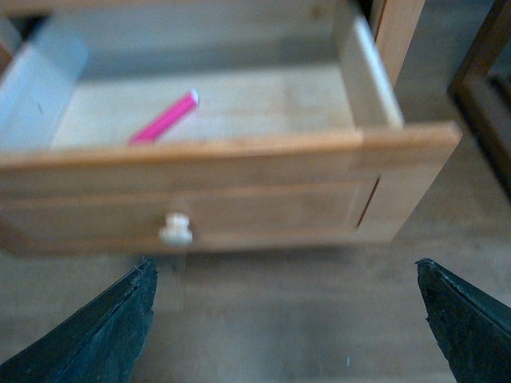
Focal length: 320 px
1. Which direction and how far sideways to align the fingertips with the round knob?
[A] 0.07 metres left [B] 0.07 metres right
[A]
2. sideways offset the drawer located at (343,165) vs gripper
[A] 0.05 metres left [B] 0.05 metres right
[B]
3. Looking at this frame, how far are the fingertips from the pink marker?
[A] 0.32 metres [B] 0.21 metres
[A]
4. Along the direction of approach, how far does the drawer located at (343,165) lie ahead of the tips?
[A] 0.07 metres [B] 0.11 metres
[B]
